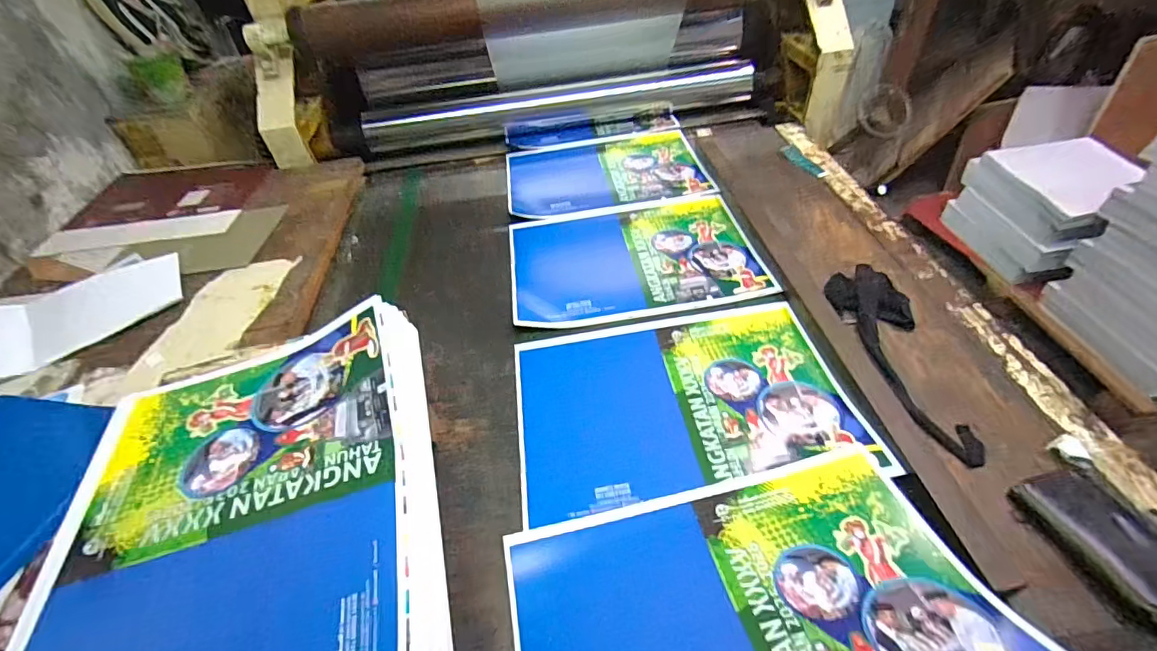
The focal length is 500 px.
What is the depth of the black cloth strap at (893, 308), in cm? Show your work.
Edge pixels: (842, 272), (982, 467)
Physical size: about 34.1 cm
Apparent size = sqrt((982 - 842)^2 + (467 - 272)^2) = 240 px
Depth = focal length * physical size / apparent size = 500 * 34.1 / 240 = 71.0 cm
